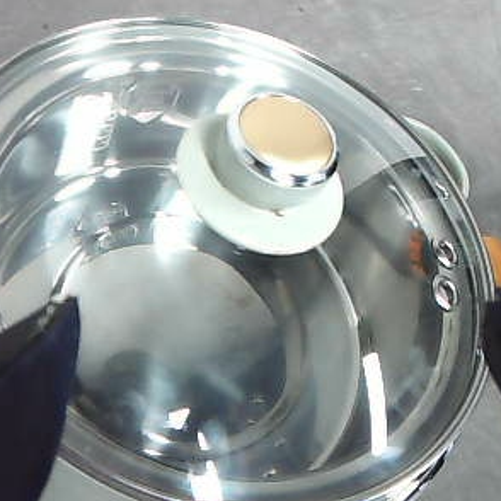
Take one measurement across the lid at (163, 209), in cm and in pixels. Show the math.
Real size ≈ 23.3 cm
Edge pixels: (26, 53), (404, 482)
Size in pixels = √((404 − 26)² + (482 − 53)²) = 572 px
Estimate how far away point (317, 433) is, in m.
0.378
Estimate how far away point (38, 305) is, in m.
0.374
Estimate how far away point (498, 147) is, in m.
0.654
